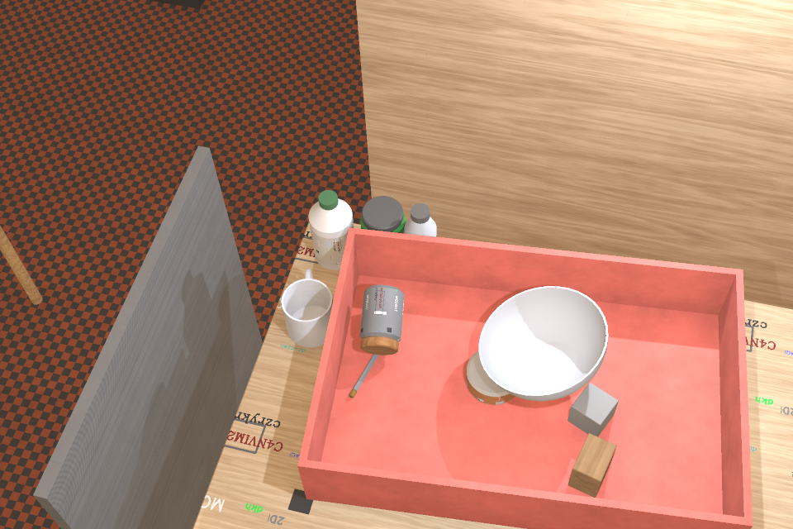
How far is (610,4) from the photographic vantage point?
67.41 inches

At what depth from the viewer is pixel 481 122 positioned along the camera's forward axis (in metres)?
2.028

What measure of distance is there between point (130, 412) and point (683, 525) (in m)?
0.837

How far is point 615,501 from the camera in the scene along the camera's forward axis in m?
1.374

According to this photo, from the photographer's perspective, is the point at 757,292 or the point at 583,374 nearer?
the point at 583,374

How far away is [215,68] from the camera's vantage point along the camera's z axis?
3.113 m

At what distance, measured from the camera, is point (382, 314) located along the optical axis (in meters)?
1.590

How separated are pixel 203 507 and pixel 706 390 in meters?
0.769

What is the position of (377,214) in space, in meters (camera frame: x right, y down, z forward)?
(-0.031, -0.079, 1.651)

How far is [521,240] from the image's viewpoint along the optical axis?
2310mm

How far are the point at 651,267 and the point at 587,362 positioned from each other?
179mm

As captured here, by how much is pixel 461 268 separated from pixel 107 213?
146.4 centimetres

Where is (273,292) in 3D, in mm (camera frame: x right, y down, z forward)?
(-312, 70, 2667)

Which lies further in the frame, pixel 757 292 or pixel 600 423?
pixel 757 292

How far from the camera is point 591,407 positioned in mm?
1524

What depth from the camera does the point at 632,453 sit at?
1.536 m

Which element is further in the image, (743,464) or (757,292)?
(757,292)
